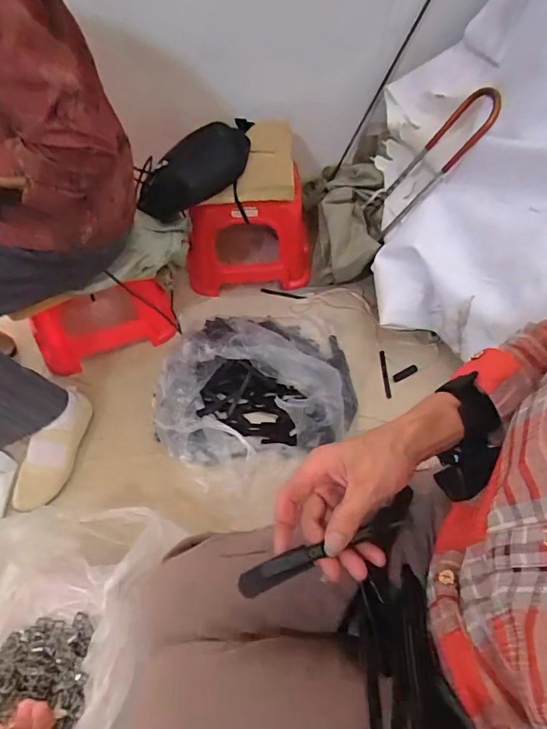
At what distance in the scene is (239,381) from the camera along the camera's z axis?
42.12 inches

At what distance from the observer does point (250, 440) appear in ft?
3.239

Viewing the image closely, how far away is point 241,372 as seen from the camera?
1.078m

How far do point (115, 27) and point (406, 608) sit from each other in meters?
1.341

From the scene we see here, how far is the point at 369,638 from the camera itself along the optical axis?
1.351 feet

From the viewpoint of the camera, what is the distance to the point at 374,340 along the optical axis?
1.153 meters

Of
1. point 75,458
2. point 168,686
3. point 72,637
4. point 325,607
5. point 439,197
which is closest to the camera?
point 168,686

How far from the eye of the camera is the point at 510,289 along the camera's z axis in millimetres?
962

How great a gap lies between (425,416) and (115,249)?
681mm

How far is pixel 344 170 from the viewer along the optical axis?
132.3cm

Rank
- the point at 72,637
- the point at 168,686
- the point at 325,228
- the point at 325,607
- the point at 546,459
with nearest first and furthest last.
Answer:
the point at 546,459, the point at 168,686, the point at 325,607, the point at 72,637, the point at 325,228

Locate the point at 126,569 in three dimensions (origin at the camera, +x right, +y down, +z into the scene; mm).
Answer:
(-192, 267, 614)

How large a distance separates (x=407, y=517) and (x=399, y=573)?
0.172 feet

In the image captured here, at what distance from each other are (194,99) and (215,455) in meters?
1.184

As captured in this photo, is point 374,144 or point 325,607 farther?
point 374,144

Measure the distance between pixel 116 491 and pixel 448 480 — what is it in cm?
71.7

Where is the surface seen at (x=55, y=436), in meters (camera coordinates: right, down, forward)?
(-0.425, 0.140, 0.920)

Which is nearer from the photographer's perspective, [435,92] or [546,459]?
[546,459]

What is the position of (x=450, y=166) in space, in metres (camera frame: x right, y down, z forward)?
(0.415, -0.464, 1.104)

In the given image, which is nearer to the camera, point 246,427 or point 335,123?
point 246,427

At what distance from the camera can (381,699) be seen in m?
0.373

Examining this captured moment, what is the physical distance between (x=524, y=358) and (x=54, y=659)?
64.7 cm

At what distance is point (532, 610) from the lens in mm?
253
